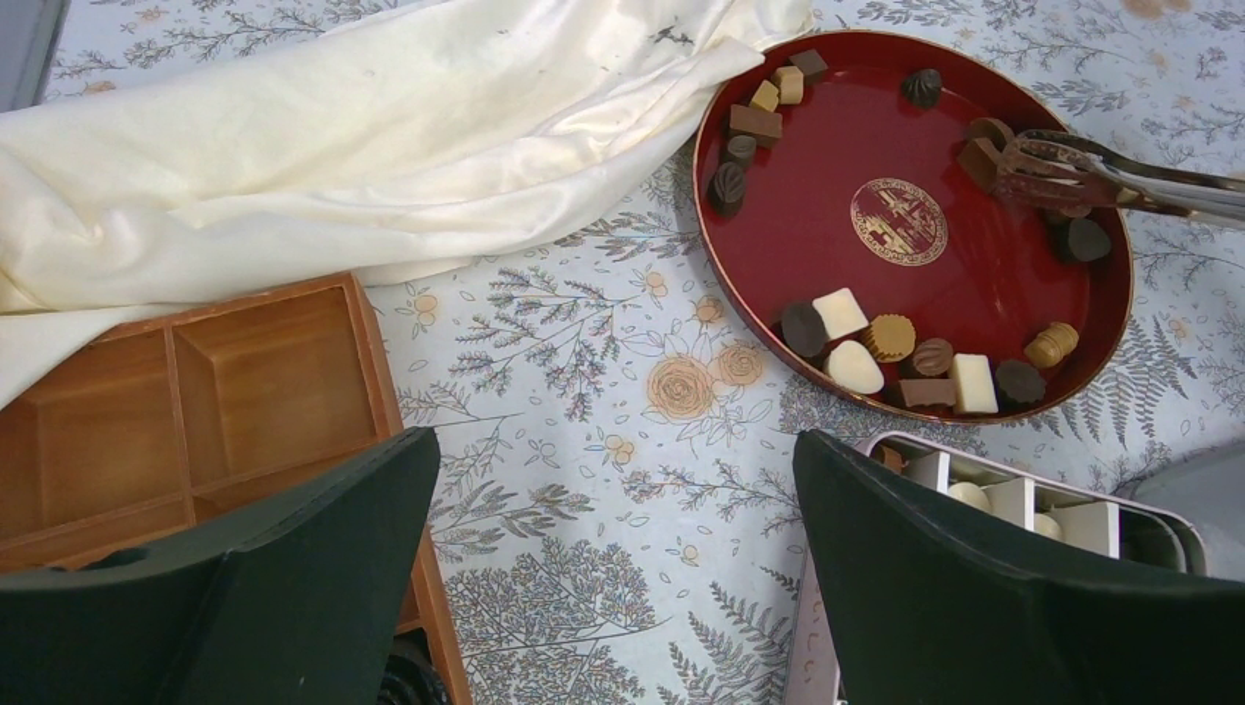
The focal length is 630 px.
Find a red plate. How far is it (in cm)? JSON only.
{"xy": [862, 154], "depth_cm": 44.9}
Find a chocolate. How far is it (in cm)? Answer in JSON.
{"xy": [728, 187], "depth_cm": 40.7}
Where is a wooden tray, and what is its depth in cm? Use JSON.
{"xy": [222, 397], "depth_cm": 33.3}
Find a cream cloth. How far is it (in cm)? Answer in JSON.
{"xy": [400, 147], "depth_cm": 37.1}
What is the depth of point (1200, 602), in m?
0.045
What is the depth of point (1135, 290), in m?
0.440
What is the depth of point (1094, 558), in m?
0.075
